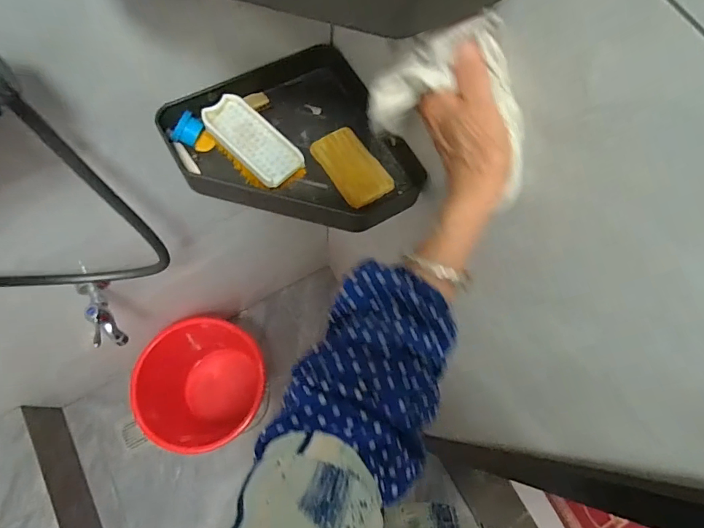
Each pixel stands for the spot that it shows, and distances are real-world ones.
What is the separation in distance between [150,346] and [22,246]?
49.0cm

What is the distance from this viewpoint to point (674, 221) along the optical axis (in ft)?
0.838

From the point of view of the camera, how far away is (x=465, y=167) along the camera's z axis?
31.7 cm

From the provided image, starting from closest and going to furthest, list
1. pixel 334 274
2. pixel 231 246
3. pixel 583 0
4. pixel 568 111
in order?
pixel 583 0 → pixel 568 111 → pixel 231 246 → pixel 334 274

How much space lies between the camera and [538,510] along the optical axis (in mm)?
1161

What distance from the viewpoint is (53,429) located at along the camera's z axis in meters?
1.126

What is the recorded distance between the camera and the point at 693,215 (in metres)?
0.244

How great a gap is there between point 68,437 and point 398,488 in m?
1.229

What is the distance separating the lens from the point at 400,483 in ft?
0.922

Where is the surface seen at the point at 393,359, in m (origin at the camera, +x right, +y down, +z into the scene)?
(0.030, 0.069, 0.306)

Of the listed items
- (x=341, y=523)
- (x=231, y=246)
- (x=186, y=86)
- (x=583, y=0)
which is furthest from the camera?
(x=231, y=246)

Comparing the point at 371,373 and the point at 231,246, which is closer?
the point at 371,373

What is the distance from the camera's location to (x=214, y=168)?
52.9cm

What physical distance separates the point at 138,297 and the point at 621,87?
0.923m

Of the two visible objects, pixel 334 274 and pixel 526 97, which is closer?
pixel 526 97

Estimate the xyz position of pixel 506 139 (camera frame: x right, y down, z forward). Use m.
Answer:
(0.113, -0.091, 0.312)

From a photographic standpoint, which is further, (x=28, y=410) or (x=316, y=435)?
(x=28, y=410)

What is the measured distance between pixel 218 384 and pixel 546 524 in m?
0.981

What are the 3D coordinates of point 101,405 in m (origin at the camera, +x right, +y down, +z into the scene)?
(-0.702, 0.397, 1.195)

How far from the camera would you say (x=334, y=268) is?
54.21 inches

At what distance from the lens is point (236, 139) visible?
1.651 feet

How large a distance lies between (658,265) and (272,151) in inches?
15.44

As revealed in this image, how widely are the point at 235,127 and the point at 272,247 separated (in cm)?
60.5
